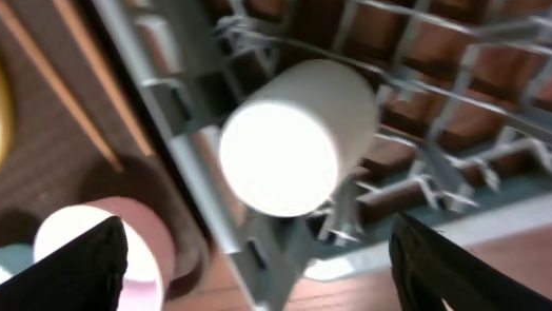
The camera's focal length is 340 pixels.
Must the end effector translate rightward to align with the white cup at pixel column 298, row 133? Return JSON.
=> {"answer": true}
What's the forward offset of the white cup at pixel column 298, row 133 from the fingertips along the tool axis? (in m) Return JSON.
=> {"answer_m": 0.056}
